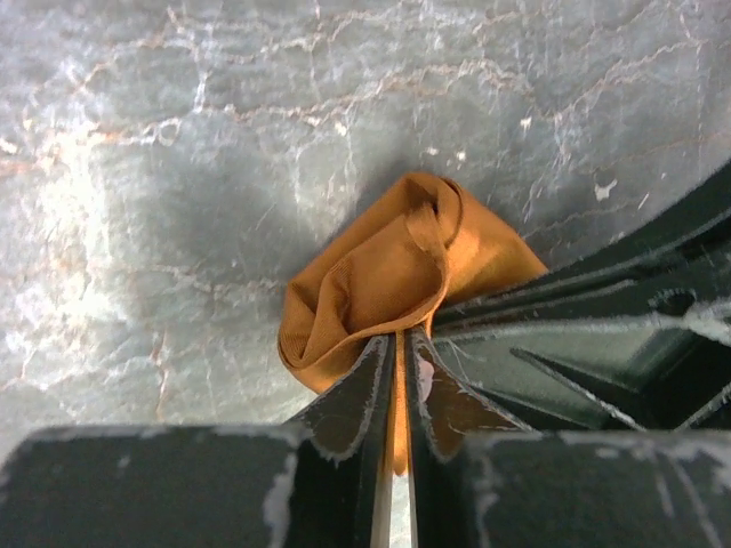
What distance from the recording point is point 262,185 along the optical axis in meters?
0.14

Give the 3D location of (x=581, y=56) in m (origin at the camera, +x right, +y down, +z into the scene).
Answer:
(0.073, -0.074, 0.161)

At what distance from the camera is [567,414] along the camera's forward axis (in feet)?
0.51

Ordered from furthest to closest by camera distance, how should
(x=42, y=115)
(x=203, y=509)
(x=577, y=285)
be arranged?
(x=577, y=285)
(x=42, y=115)
(x=203, y=509)

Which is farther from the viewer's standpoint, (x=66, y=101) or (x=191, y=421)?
(x=191, y=421)

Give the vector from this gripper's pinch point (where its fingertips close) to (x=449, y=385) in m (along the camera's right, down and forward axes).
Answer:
(0.006, 0.003, -0.052)

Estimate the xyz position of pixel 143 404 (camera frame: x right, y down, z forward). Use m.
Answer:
(-0.065, 0.039, 0.150)

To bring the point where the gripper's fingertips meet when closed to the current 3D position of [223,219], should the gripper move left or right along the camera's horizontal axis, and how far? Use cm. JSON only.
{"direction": "left", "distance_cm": 5.0}

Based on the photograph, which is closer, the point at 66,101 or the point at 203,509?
the point at 203,509

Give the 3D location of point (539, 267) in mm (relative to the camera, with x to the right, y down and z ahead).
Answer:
(59, -2, 164)

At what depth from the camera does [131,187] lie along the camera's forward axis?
0.13 m

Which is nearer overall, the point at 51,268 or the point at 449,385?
the point at 449,385

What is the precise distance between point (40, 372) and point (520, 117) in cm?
16.1

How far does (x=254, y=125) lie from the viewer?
0.14 meters

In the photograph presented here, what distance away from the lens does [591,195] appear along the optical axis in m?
0.18

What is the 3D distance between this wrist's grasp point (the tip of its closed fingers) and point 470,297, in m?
0.03

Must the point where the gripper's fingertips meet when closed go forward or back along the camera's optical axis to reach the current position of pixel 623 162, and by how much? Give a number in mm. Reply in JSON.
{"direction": "forward", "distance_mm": 32}

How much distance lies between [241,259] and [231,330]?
0.02 metres

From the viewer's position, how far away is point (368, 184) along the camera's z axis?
0.15 metres

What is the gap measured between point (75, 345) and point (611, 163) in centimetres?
18.6

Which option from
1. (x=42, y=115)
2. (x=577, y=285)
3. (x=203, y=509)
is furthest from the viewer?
(x=577, y=285)

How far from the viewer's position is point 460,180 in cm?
16.1

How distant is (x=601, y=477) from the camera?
0.099 ft

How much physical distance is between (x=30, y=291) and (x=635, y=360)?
6.56 inches

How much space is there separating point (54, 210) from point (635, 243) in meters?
0.16

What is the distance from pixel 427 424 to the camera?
7.8 centimetres

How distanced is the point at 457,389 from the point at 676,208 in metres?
0.10
